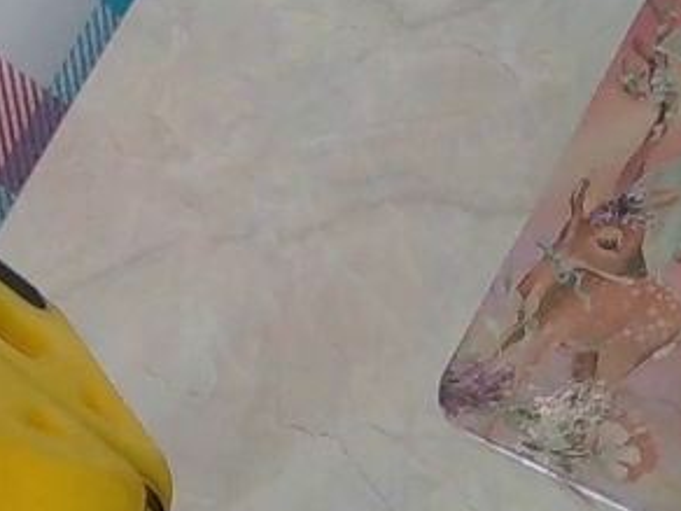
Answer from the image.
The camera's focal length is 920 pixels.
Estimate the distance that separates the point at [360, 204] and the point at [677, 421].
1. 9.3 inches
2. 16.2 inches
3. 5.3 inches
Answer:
1
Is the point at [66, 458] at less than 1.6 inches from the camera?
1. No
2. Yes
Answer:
1
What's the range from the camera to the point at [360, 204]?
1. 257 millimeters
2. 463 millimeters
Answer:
2
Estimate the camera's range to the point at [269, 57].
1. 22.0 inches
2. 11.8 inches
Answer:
1
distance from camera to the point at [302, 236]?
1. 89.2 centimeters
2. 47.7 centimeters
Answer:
2
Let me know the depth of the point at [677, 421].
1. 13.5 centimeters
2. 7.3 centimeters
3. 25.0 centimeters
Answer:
3
